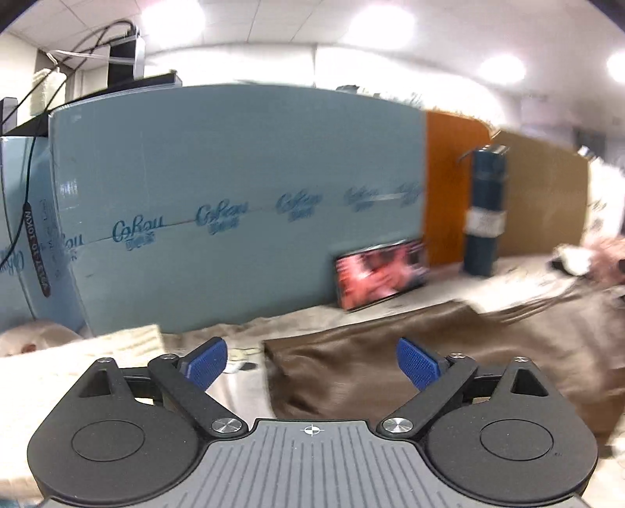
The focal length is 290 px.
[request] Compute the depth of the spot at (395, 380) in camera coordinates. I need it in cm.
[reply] ~20.8 centimeters
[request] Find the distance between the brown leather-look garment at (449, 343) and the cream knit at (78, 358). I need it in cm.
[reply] ~32.6 centimeters
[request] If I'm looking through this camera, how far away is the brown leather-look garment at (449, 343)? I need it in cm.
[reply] ~24.4 centimeters
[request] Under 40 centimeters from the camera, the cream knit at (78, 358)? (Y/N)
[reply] Y
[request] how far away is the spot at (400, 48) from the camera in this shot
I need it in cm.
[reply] ~312.4 centimeters
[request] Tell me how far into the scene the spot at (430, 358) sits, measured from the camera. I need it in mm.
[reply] ~104 millimeters
